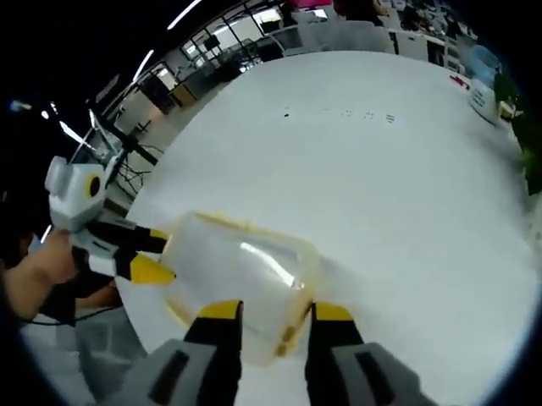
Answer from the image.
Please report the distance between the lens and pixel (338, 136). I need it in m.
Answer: about 0.265 m
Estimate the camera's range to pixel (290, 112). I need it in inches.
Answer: about 13.8 in
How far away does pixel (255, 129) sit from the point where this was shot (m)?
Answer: about 0.368 m
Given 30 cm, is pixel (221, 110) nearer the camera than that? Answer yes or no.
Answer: no
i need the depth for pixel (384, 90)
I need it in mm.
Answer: about 284 mm
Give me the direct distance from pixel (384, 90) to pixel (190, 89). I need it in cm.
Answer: about 446.0 cm
